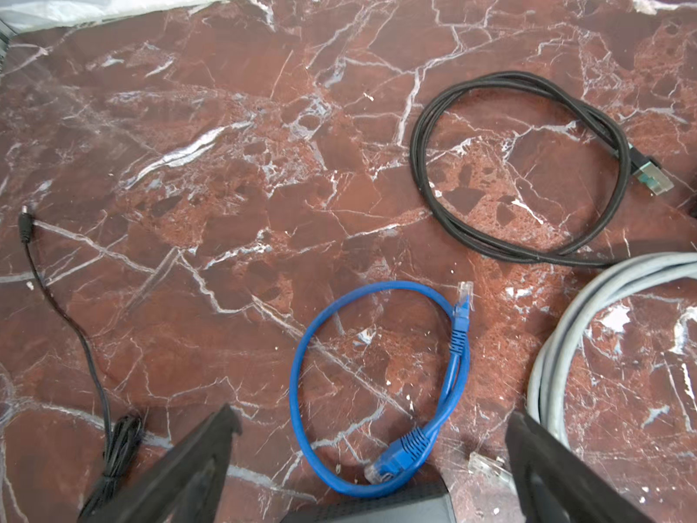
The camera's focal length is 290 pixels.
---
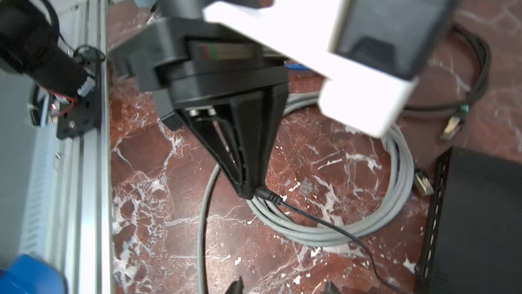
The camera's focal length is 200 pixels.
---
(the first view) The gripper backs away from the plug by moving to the right.
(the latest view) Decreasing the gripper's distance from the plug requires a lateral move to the right.
